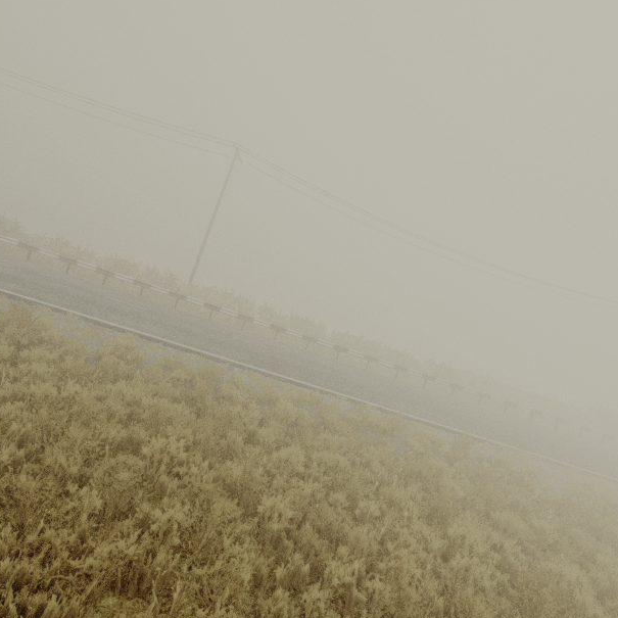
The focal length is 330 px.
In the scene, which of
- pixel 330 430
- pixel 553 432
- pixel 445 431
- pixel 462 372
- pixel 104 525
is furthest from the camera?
pixel 462 372

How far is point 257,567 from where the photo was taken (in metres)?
3.95

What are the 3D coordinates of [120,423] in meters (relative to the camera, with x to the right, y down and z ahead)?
(-3.22, 1.97, 5.62)

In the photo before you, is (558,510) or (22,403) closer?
(22,403)

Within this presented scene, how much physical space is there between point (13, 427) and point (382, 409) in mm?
10702

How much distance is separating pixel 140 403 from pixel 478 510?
7800mm

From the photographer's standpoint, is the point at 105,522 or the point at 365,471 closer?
the point at 105,522

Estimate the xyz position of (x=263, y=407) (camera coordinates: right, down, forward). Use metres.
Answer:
(-1.16, 2.52, 8.30)

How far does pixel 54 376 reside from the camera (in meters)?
6.22

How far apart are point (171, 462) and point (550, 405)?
33.1 m

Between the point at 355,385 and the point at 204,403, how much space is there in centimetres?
808

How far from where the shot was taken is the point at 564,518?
7791 mm

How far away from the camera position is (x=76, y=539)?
10.9 ft

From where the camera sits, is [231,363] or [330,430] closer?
[330,430]

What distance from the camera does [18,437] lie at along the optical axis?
4698 millimetres

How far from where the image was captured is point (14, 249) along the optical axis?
2025cm

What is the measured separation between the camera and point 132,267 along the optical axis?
20.5m

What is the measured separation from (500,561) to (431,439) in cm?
499

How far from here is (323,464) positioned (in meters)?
6.54

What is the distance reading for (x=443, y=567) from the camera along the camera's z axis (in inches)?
191

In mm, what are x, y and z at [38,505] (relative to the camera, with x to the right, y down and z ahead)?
(-2919, 2129, 3556)

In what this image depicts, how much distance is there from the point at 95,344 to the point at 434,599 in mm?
9743

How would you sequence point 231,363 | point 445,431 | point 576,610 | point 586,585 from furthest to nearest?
point 445,431 → point 231,363 → point 586,585 → point 576,610
